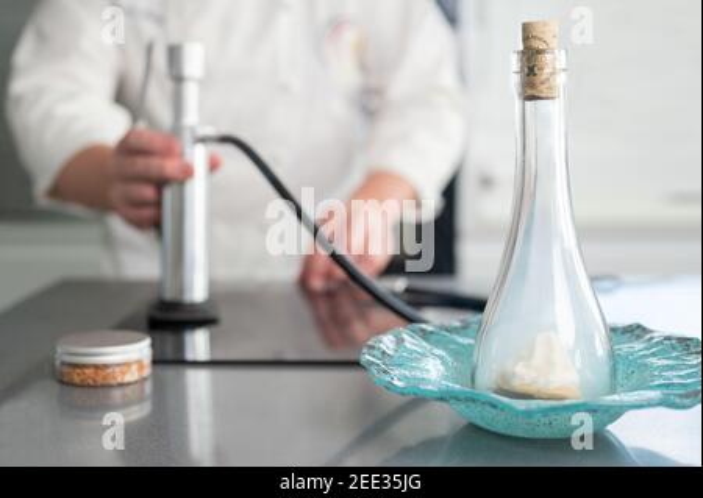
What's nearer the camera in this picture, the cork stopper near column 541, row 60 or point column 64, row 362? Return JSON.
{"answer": "cork stopper near column 541, row 60"}

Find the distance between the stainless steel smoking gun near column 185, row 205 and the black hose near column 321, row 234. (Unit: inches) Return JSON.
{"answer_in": 5}

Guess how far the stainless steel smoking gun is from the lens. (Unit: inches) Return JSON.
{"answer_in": 52}

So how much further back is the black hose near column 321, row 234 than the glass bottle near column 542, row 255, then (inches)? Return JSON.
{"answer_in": 11}

